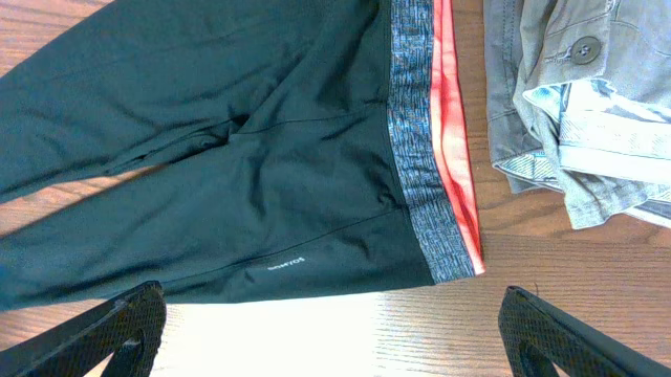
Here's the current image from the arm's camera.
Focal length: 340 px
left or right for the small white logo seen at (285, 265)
For alignment with the small white logo seen at (285, 265), the direction of travel is left.
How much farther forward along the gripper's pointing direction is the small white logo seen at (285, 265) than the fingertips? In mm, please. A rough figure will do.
Along where the gripper points, the separation between its tips and the small white logo seen at (285, 265) is 216 millimetres.
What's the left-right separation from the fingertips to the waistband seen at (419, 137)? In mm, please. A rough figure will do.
Relative to the jaws, the side-to-side position of the waistband seen at (419, 137) is 80 millimetres right.
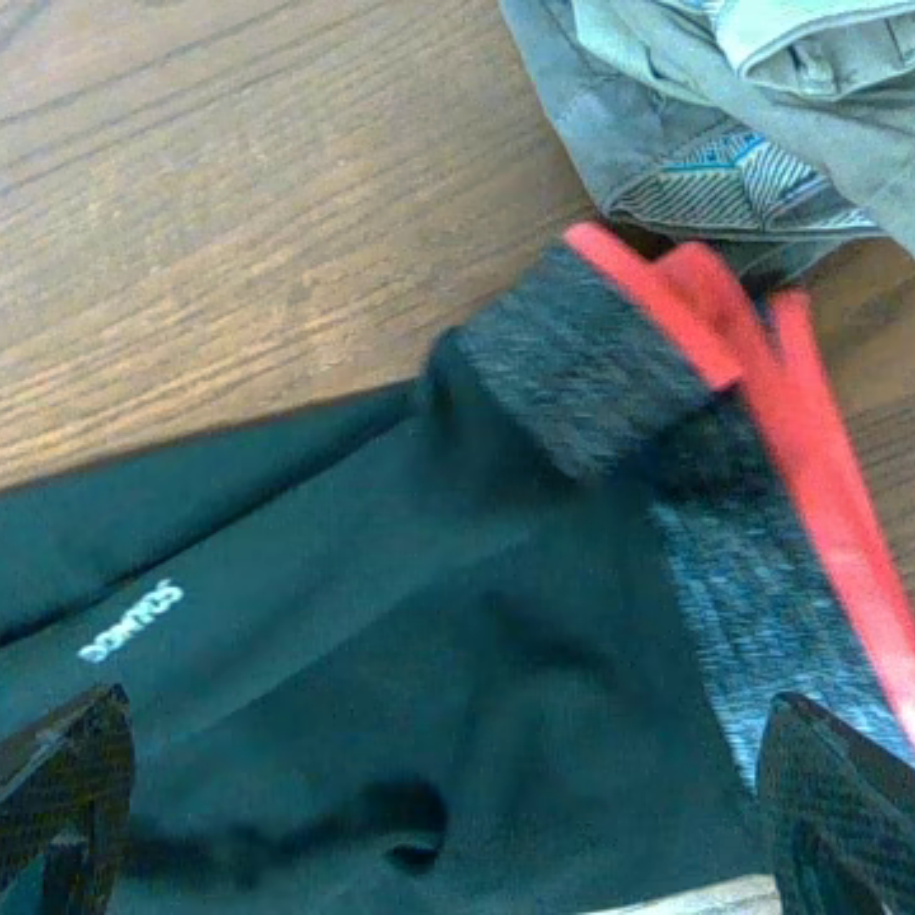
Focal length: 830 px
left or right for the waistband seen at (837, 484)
For alignment with the waistband seen at (837, 484), the direction of travel is right.
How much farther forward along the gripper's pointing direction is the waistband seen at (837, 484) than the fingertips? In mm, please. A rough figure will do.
Along where the gripper points, the separation between its tips and the waistband seen at (837, 484) is 109 millimetres.
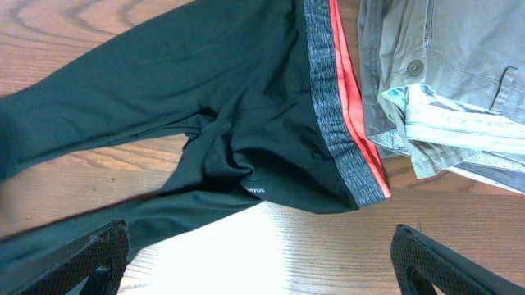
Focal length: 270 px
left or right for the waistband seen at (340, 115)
For alignment with the waistband seen at (340, 115), the direction of travel is right.
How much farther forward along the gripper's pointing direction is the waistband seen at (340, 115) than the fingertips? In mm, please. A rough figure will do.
Along where the gripper points, the separation between its tips and the waistband seen at (340, 115) is 283 millimetres.
